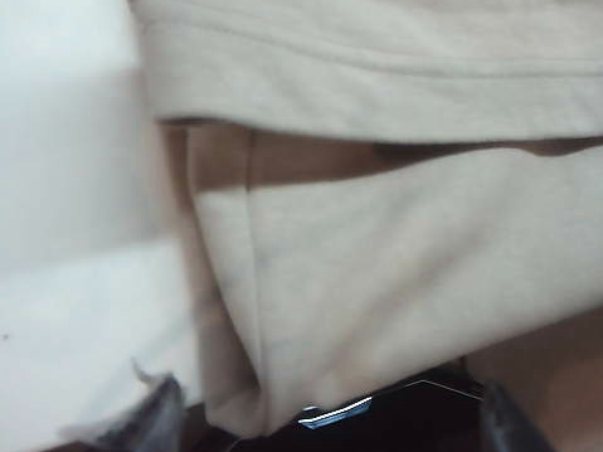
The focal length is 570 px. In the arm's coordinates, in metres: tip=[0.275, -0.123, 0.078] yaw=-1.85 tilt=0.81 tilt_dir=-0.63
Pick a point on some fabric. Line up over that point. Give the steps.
Fabric: pixel (349, 22)
Going straight down, the gripper lands at: (281, 371)
Gap right in the picture ≈ 0.014 m
Gap up in the picture ≈ 0.095 m
Picture right, in the arm's axes = (cos(yaw), sin(yaw)) = (cos(-1.85), sin(-1.85)) = (-0.276, -0.961)
Picture up, in the arm's axes = (-sin(yaw), cos(yaw)) = (0.961, -0.276)
Move = gap right × picture right + gap up × picture up = 0.014 × (-0.276, -0.961) + 0.095 × (0.961, -0.276) = (0.087, -0.040) m
New position = tip + move = (0.275, -0.123) + (0.087, -0.040) = (0.362, -0.163) m
Length of the move = √(0.087² + (-0.040)²) = 0.096 m
Lined up to begin with (within 0.02 m)? 0.096 ≥ 0.02, so no
